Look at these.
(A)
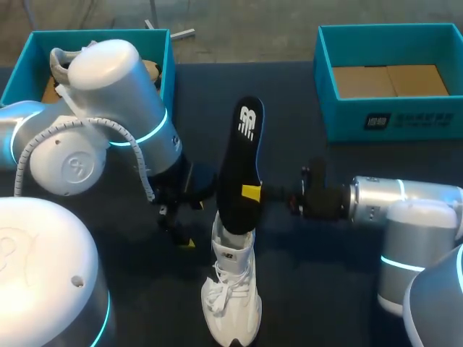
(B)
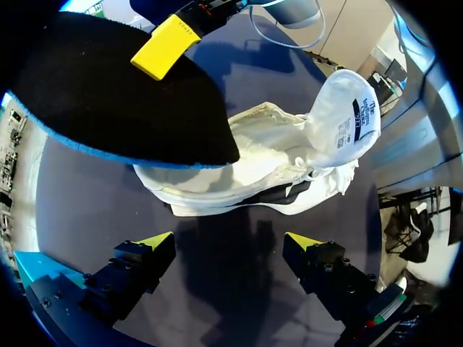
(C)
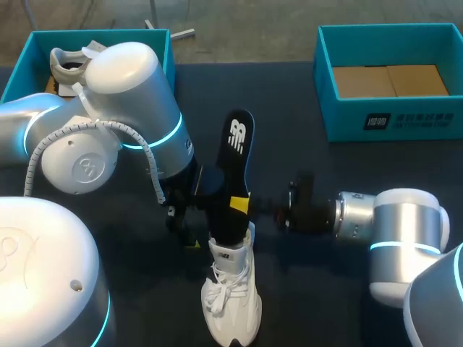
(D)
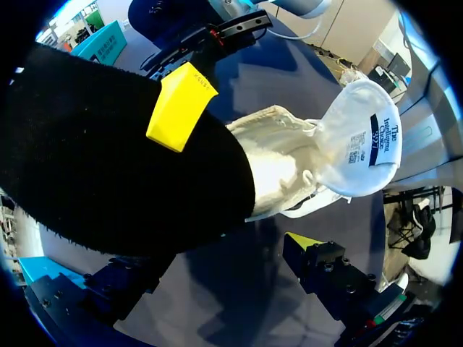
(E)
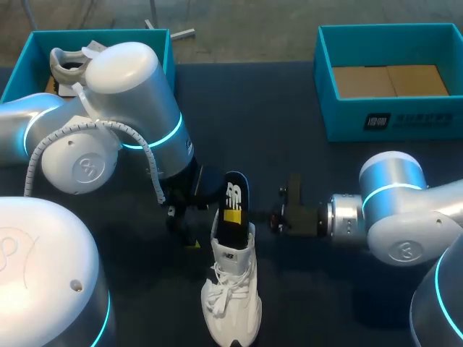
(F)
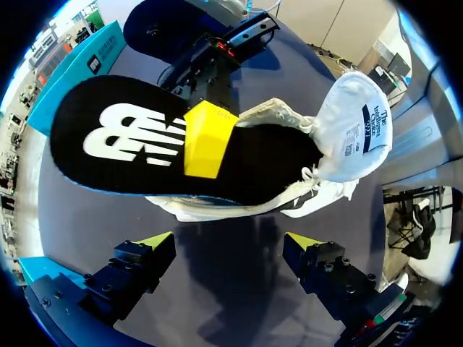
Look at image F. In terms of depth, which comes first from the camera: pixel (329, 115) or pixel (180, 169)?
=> pixel (180, 169)
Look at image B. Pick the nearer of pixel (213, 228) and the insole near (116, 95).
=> insole near (116, 95)
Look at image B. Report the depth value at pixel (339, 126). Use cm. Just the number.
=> 10.0
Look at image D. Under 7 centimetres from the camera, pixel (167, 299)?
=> no
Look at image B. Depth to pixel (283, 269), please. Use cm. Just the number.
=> 18.3
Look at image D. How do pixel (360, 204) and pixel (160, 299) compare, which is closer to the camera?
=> pixel (160, 299)
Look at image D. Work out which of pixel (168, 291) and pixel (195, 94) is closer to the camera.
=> pixel (195, 94)
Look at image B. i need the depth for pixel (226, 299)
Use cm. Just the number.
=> 16.7
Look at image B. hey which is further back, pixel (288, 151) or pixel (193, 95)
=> pixel (288, 151)
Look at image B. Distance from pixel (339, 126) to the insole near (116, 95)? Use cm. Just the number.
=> 14.9
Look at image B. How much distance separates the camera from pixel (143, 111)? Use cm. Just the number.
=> 5.0
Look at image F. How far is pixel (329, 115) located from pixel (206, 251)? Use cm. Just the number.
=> 20.6
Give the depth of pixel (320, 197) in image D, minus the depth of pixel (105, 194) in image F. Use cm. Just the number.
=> -3.9
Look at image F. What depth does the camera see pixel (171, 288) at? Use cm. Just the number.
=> 16.8
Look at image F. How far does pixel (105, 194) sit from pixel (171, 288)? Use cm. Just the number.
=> 18.6
